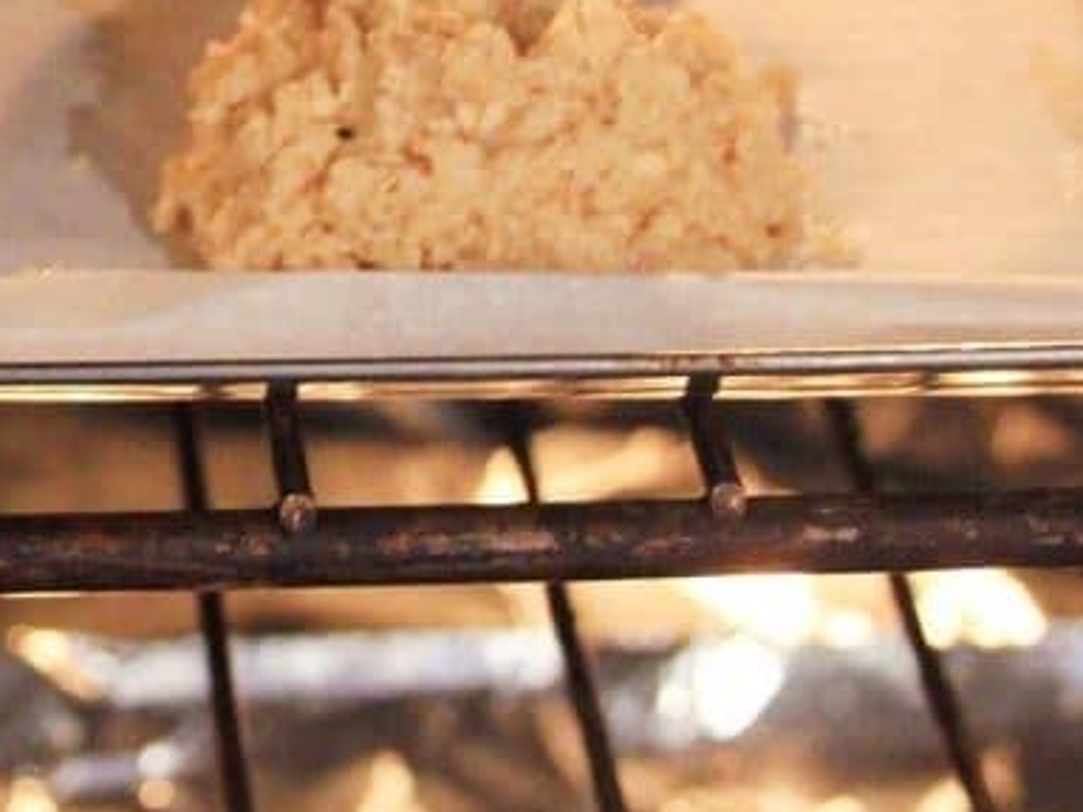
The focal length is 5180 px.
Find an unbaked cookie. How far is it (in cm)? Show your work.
Position in the image: (473, 106)
Opposite edges: (196, 72), (795, 162)
Size in the image = sqrt((795 - 196)^2 + (162 - 72)^2) = 606 px
True size: about 4.6 cm
Distance = focal length * true size / size in the image = 5180 * 4.6 / 606 = 39.3 cm
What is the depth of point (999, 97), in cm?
41.8
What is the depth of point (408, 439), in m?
0.457
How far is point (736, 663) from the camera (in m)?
0.428
